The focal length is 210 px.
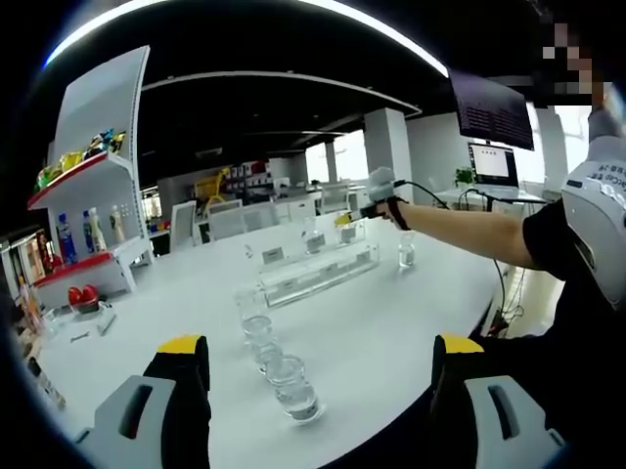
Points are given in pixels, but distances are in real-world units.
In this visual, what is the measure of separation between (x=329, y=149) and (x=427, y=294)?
5739 mm

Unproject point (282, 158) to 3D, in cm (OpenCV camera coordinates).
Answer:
(-107.5, -230.3, 560.4)

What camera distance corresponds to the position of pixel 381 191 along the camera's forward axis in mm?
463

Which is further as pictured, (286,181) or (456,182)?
(286,181)

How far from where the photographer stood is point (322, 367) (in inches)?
10.32

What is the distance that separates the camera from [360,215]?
0.510m

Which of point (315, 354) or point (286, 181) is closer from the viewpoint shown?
point (315, 354)

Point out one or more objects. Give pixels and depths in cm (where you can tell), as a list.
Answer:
- rack (319, 272): 49.0 cm
- white table (392, 331): 31.5 cm
- monitor (493, 161)
- lone bottle (406, 252): 53.3 cm

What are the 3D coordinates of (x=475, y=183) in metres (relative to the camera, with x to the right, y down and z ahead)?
(0.775, -0.276, 0.789)

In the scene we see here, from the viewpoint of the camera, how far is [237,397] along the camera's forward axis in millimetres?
208

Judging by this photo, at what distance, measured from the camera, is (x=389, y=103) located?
3.736 m

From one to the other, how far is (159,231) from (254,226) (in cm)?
185.3

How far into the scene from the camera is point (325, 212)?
304.0 cm

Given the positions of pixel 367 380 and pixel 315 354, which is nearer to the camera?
pixel 367 380

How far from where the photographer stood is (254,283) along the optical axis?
21.94 inches

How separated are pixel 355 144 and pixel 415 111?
6.179 feet

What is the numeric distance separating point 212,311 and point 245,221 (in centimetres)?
91.0

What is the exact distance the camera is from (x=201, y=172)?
483.5 centimetres
